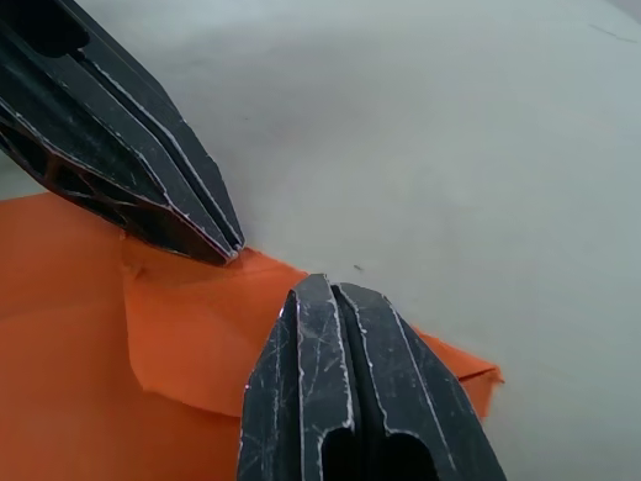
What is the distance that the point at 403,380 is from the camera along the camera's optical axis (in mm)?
66

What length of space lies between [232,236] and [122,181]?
2.7cm

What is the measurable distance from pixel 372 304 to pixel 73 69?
0.081 meters

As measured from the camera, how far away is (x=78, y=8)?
11.1 centimetres

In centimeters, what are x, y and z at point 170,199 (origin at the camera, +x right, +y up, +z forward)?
(-3.1, 0.9, 9.9)

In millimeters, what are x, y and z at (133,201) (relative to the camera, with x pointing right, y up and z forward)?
(-40, 8, 101)

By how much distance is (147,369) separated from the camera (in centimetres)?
9.4

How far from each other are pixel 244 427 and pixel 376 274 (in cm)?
7.1

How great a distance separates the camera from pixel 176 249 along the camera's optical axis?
0.360ft

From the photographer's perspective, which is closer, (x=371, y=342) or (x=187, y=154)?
(x=371, y=342)

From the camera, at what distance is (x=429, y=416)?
0.062 metres

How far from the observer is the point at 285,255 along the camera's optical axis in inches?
5.13

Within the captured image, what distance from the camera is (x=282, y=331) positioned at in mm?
77

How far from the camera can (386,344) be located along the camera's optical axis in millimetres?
71

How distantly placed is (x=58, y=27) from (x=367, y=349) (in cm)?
9.8

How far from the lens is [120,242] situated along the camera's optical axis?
4.50 inches

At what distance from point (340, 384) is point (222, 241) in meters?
0.055

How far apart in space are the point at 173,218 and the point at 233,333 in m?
0.028

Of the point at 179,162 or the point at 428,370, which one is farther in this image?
the point at 179,162

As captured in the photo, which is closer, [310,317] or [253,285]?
[310,317]

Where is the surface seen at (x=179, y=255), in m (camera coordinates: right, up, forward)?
(-0.033, -0.004, 0.112)
